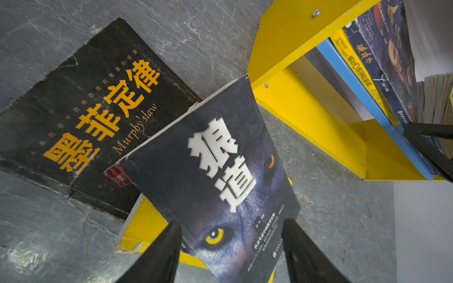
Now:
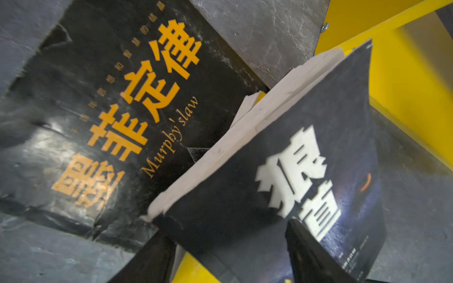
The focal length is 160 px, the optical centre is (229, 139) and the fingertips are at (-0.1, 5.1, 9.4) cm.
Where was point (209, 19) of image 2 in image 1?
[166, 62]
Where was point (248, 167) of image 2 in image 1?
[181, 137]
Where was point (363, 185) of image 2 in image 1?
[270, 164]
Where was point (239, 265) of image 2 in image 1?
[180, 209]
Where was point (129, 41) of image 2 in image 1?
[113, 68]
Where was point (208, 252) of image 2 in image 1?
[156, 194]
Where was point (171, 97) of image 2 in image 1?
[138, 103]
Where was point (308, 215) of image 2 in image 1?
[230, 179]
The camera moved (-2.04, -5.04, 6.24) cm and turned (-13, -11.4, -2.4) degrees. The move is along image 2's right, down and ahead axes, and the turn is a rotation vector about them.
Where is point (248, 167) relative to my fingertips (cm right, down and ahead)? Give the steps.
Match in image 1: (181, 137)
Lens distortion: small
With the camera's turn undone = (181, 137) rotated by (13, 11.4, 2.4) degrees = (214, 99)
Shift in y = 99 - 167 = -68 px
Pixels from centre = 99 - 139 = -40 px
Depth = (focal length · move down - pixels from centre · move ahead) / shift = (160 · (-5.04) - (-40) · 6.24) / (-68) = (-806.4 - (-249.6)) / (-68) = -556.8 / (-68) = 8.2 cm
Right of the camera = (x - centre x) · depth / focal length = (248 - 229) · 8.2 / 160 = 1.0 cm
Down from the camera = (y - centre y) · depth / focal length = (167 - 139) · 8.2 / 160 = 1.4 cm
From the fingertips = (right, down, depth) - fingertips = (1.0, 1.4, 8.2) - (-0.1, 5.1, 9.4) = (1.1, -3.7, -1.2) cm
Would closing now pinch that exact spot? no
